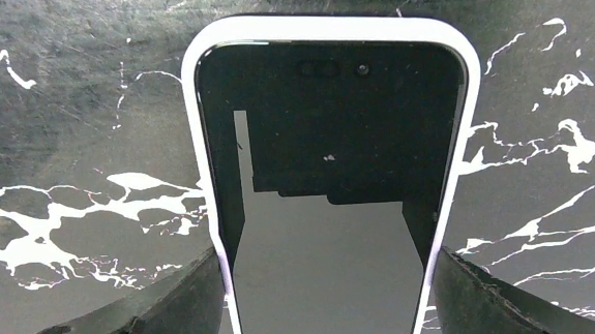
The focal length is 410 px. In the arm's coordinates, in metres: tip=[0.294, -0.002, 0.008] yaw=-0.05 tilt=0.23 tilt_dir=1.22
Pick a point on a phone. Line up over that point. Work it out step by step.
Phone: at (330, 122)
Where the gripper would land: (328, 251)
Gap right in the image ≈ 0.001 m
Gap up in the image ≈ 0.054 m
Image right, in the arm's axes = (cos(yaw), sin(yaw)) = (cos(-0.05), sin(-0.05)) = (0.999, -0.050)
Image up, in the arm's axes = (-sin(yaw), cos(yaw)) = (0.050, 0.999)
Move = gap right × image right + gap up × image up = 0.001 × (0.999, -0.050) + 0.054 × (0.050, 0.999) = (0.004, 0.054) m
Goal = tip + move = (0.294, -0.002) + (0.004, 0.054) = (0.298, 0.052) m
Length of the move = √(0.004² + 0.054²) = 0.054 m
Lined up already (within 0.02 m)? 0.054 ≥ 0.02, so no
